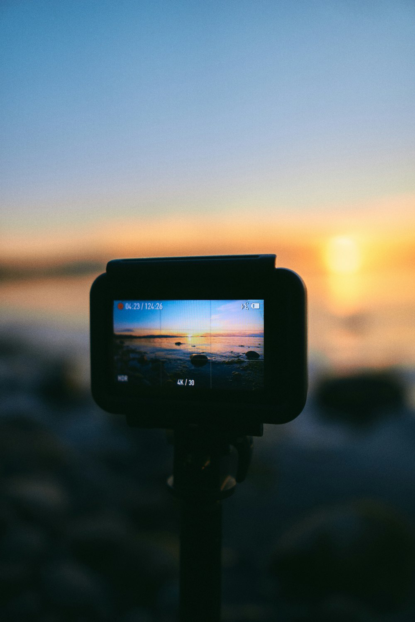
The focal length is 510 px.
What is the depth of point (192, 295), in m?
0.160
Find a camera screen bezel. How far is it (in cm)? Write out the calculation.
Pixel: (208, 400)
Endpoints: (92, 336), (305, 353)
Size in pixels = √((305 − 92)² + (353 − 336)²) = 214 px
Actual size ≈ 6.6 cm
Depth = focal length × actual size / size in pixels = 510 × 6.6 / 214 = 15.7 cm
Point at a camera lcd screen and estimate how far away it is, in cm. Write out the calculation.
Pixel: (189, 344)
Endpoints: (113, 343), (262, 346)
Size in pixels = √((262 − 113)² + (346 − 343)²) = 149 px
Actual size ≈ 4.7 cm
Depth = focal length × actual size / size in pixels = 510 × 4.7 / 149 = 16.1 cm
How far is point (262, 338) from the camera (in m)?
0.154
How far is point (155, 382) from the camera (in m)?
0.163
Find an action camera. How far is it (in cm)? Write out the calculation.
Pixel: (198, 341)
Endpoints: (90, 333), (305, 346)
Size in pixels = √((305 − 90)² + (346 − 333)²) = 215 px
Actual size ≈ 6.7 cm
Depth = focal length × actual size / size in pixels = 510 × 6.7 / 215 = 15.9 cm
